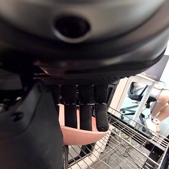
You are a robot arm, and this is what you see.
Relative to the camera, point (87, 96) sits at a depth of 141 mm.
Between point (145, 59) and point (45, 100), the distance is 64 mm.
The straight-line distance between point (87, 96) and point (119, 68) is 81 mm.
The distance separating point (131, 33) and point (103, 114) is roughly 112 mm.
The distance between the camera and point (54, 102) comes out to 112 mm.
The range from the camera to point (131, 33) is 51 mm.
The extra depth of point (103, 114) over point (45, 100) is 81 mm.
Measured from the camera, point (119, 68) is 68 mm away.
